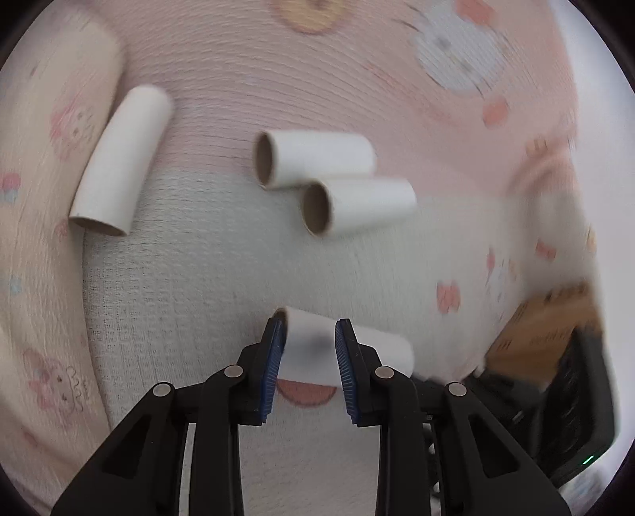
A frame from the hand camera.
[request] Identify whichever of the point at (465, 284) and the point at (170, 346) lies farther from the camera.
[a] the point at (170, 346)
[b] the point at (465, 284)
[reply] b
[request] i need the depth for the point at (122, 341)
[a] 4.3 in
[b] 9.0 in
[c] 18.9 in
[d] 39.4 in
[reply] a
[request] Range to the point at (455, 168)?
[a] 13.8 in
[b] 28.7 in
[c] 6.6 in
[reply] a
